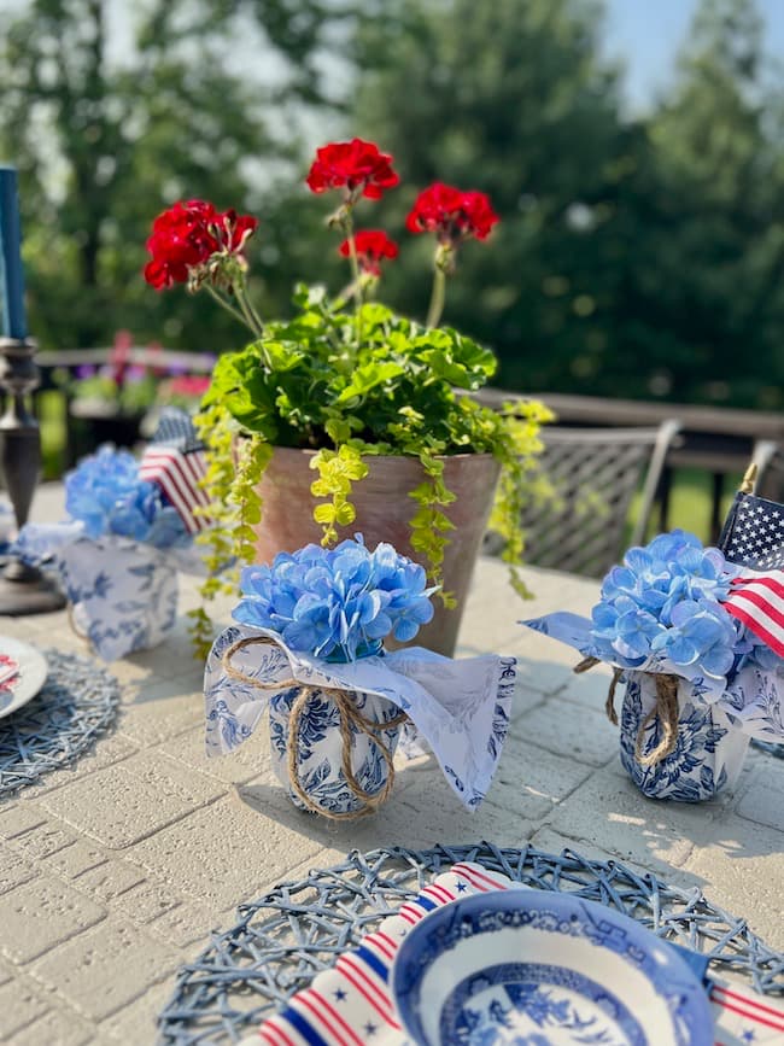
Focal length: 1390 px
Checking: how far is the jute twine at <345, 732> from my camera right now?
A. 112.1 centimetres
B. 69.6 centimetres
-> A
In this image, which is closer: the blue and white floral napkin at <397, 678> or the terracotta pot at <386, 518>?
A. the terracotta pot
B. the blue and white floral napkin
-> B
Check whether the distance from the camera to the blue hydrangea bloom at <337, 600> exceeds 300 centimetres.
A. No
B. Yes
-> A
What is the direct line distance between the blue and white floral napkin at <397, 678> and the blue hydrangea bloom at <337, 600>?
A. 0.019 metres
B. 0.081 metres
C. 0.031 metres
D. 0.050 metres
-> B
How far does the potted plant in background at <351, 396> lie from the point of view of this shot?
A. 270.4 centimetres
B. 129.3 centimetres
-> B
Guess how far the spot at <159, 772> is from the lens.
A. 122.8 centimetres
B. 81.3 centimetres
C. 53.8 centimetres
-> A
